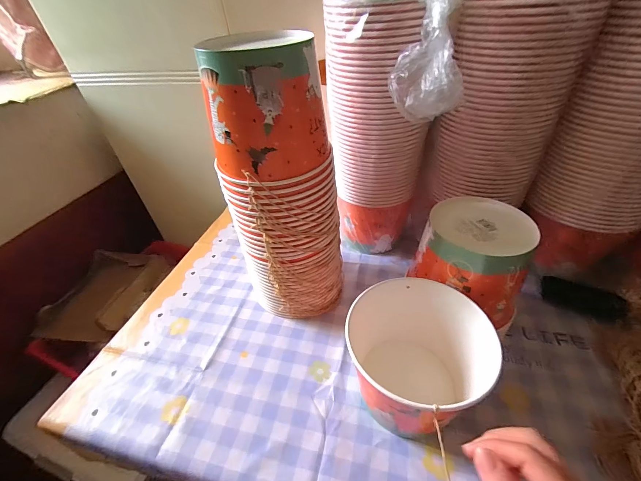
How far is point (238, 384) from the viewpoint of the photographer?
1.418 feet

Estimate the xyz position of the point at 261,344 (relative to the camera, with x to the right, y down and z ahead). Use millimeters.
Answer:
(-98, 172, 479)

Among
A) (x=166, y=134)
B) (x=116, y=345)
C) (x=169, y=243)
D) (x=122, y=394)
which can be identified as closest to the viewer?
(x=122, y=394)

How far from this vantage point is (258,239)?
1.330ft

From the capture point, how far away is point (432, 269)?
0.403 meters

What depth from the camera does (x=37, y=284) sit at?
33.31 inches

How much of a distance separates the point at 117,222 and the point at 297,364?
94.8 cm

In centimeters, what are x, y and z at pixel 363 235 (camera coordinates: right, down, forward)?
(8.9, -1.0, 60.3)

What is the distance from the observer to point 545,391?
398 mm

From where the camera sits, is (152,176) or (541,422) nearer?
(541,422)

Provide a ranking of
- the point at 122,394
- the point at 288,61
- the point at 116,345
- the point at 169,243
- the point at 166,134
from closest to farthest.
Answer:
the point at 288,61 → the point at 122,394 → the point at 116,345 → the point at 166,134 → the point at 169,243

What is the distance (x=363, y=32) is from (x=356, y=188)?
0.759 feet

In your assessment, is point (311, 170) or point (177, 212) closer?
point (311, 170)

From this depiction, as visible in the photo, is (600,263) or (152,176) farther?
(152,176)

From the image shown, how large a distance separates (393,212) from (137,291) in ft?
2.457

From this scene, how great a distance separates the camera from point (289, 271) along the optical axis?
43.5 centimetres

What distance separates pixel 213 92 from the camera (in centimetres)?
31.1

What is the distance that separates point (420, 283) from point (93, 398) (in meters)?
0.505

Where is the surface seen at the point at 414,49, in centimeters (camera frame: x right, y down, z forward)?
(11.3, -22.9, 34.8)

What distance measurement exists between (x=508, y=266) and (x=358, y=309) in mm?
191

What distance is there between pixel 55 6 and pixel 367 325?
109.0cm

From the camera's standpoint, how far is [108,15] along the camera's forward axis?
2.851 feet

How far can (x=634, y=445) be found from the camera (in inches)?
12.85
